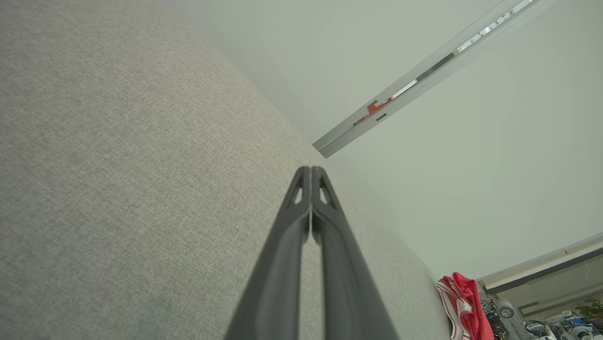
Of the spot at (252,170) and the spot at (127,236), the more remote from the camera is the spot at (252,170).
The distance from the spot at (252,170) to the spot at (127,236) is 147 millimetres.
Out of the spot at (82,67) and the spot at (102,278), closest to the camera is the spot at (102,278).
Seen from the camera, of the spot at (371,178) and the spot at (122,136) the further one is the spot at (371,178).
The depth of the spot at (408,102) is 700 millimetres.
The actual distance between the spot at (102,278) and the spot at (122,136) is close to 110 millimetres.
